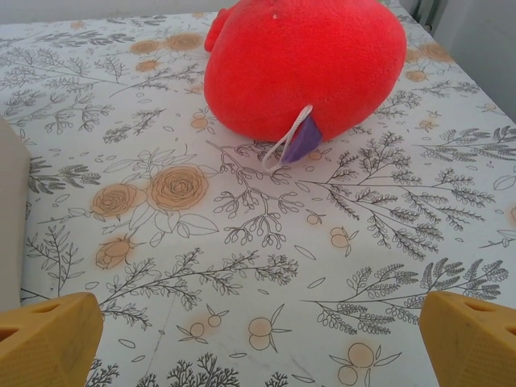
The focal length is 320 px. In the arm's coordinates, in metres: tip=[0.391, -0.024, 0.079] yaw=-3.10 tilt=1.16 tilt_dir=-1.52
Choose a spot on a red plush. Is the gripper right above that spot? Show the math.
Red plush: at (306, 64)
Where the gripper would land: (264, 362)
Error right in the picture ≈ 0.025 m
Error up in the picture ≈ 0.121 m
Picture right, in the arm's axes = (cos(yaw), sin(yaw)) = (cos(-3.10), sin(-3.10)) = (-0.999, -0.042)
Picture up, in the arm's axes = (-sin(yaw), cos(yaw)) = (0.042, -0.999)
Move = error right × picture right + error up × picture up = 0.025 × (-0.999, -0.042) + 0.121 × (0.042, -0.999) = (-0.020, -0.122) m
New position = tip + move = (0.391, -0.024) + (-0.020, -0.122) = (0.371, -0.146) m
Length of the move = √((-0.020)² + (-0.122)²) = 0.124 m
Lined up (within 0.02 m)? 0.124 ≥ 0.02, so no
